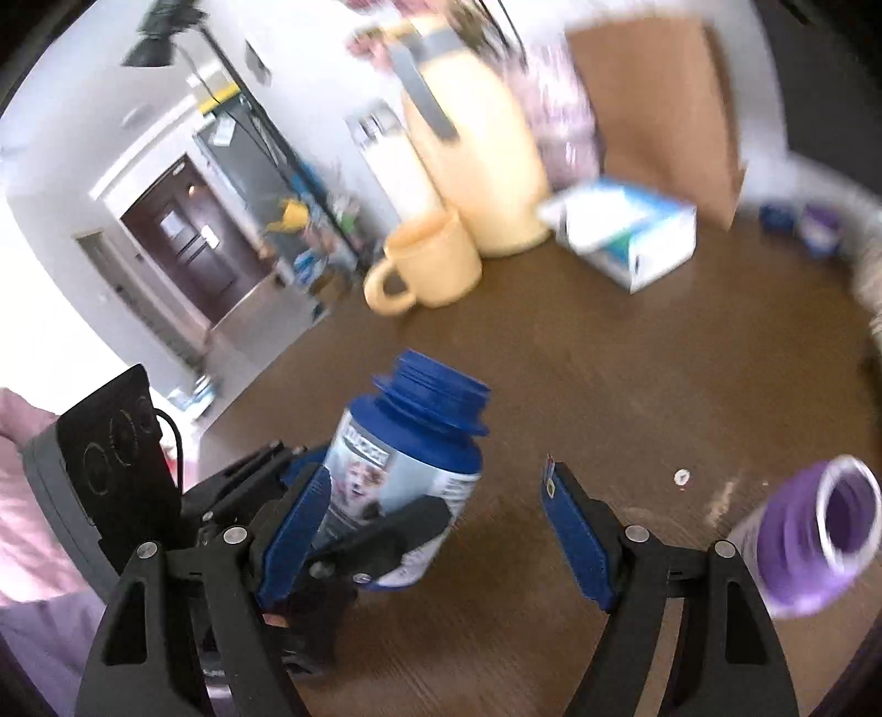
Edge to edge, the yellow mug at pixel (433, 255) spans 131 millimeters.
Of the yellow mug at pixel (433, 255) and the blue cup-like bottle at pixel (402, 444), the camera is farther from the yellow mug.
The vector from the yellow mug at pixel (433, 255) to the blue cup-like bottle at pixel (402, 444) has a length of 264 millimeters.
